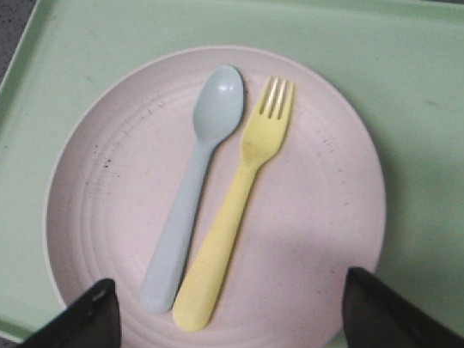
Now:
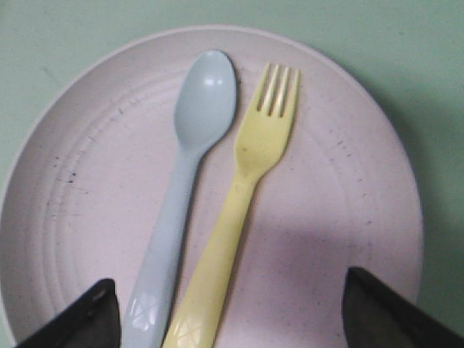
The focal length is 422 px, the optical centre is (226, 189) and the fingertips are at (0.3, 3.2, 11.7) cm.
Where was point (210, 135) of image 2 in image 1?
[221, 132]
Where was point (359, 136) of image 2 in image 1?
[340, 135]
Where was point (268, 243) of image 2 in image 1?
[265, 219]
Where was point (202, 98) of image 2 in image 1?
[216, 103]
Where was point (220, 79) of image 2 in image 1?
[231, 88]
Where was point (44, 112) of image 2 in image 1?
[88, 109]
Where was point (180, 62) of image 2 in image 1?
[200, 74]
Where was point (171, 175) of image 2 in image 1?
[188, 163]
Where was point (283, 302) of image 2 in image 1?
[275, 266]
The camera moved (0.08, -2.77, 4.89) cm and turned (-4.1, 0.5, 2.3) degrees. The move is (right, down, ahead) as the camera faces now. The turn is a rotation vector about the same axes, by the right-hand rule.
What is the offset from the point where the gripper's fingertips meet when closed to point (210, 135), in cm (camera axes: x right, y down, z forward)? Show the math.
Match in image 1: (221, 132)
Lens distortion: small
With the camera's turn undone = (221, 132) rotated by (4.1, -0.5, -2.3) degrees = (214, 101)
Shift in y = 101 - 135 = -34 px
Pixels from centre = 101 - 189 = -88 px
Depth = (focal length * move down - pixels from centre * move ahead) / shift = (422 * (-2.77) - (-88) * 4.89) / (-34) = (-1168.94 - (-430.32)) / (-34) = -738.62 / (-34) = 21.7 cm
Right of the camera = (x - centre x) * depth / focal length = (210 - 226) * 21.7 / 422 = -0.8 cm
Down from the camera = (y - centre y) * depth / focal length = (135 - 189) * 21.7 / 422 = -2.8 cm
Offset = (right, down, depth) - fingertips = (-0.8, -2.8, 21.7) - (0.3, 3.2, 11.7) = (-1.1, -6.0, 10.0) cm
Would closing now pinch that exact spot? no
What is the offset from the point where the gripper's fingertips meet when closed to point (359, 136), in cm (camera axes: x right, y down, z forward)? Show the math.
Match in image 1: (340, 135)
Lens distortion: small
With the camera's turn undone = (340, 135) rotated by (4.1, -0.5, -2.3) degrees = (335, 100)
Shift in y = 100 - 136 = -36 px
Pixels from centre = 100 - 189 = -89 px
Depth = (focal length * move down - pixels from centre * move ahead) / shift = (422 * (-2.77) - (-89) * 4.89) / (-36) = (-1168.94 - (-435.21)) / (-36) = -733.73 / (-36) = 20.4 cm
Right of the camera = (x - centre x) * depth / focal length = (359 - 226) * 20.4 / 422 = 6.4 cm
Down from the camera = (y - centre y) * depth / focal length = (136 - 189) * 20.4 / 422 = -2.6 cm
Offset = (right, down, depth) - fingertips = (6.4, -2.6, 20.4) - (0.3, 3.2, 11.7) = (6.1, -5.8, 8.7) cm
Would closing now pinch that exact spot? no
